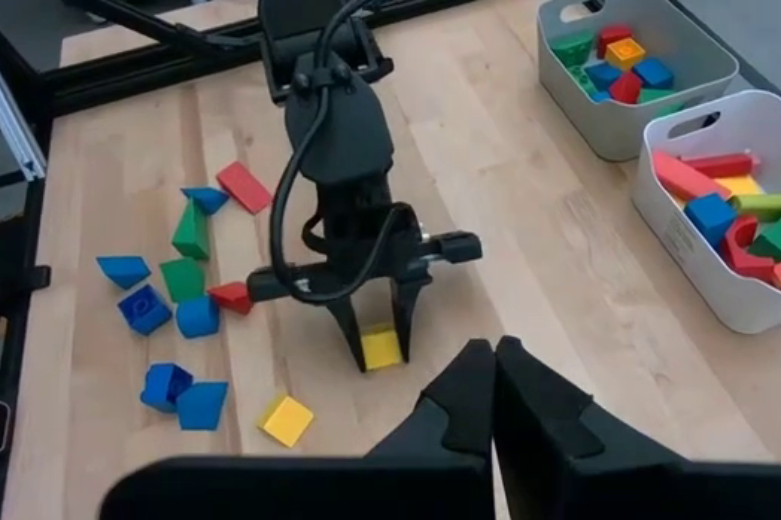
**Question:** Someone sharing the camera's viewpoint is told to glance toward the small blue block seen at (x=145, y=312). With 12 o'clock straight ahead, should they glance nearer 9 o'clock or 3 o'clock?
**Answer:** 9 o'clock

**Question:** Of the two sideways gaps around the green block seen at (x=182, y=273), is the gap to the left border the smaller one?
**Answer:** yes

